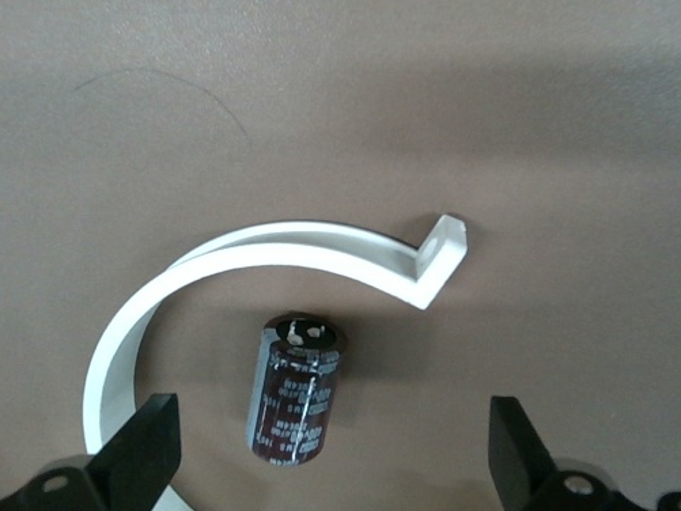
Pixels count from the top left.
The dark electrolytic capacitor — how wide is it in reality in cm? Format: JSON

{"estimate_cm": 2.8}

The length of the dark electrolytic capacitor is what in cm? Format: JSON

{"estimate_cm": 5.3}

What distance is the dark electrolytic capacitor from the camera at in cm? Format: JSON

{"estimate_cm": 17.9}

